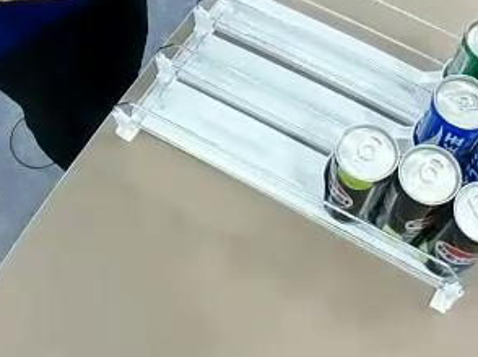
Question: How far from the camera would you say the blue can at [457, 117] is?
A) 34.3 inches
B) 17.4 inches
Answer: B)

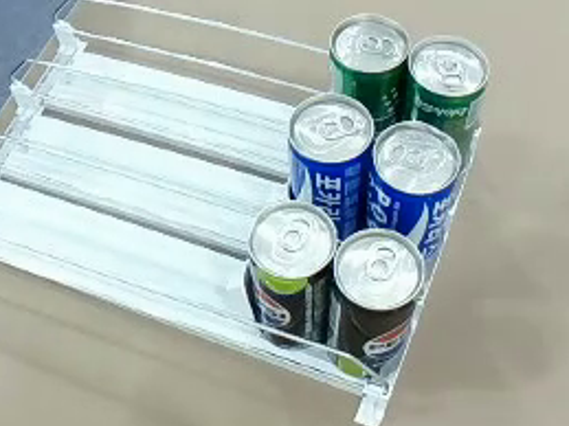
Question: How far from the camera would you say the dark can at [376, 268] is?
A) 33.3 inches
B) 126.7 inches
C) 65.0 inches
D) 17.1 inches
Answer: D)

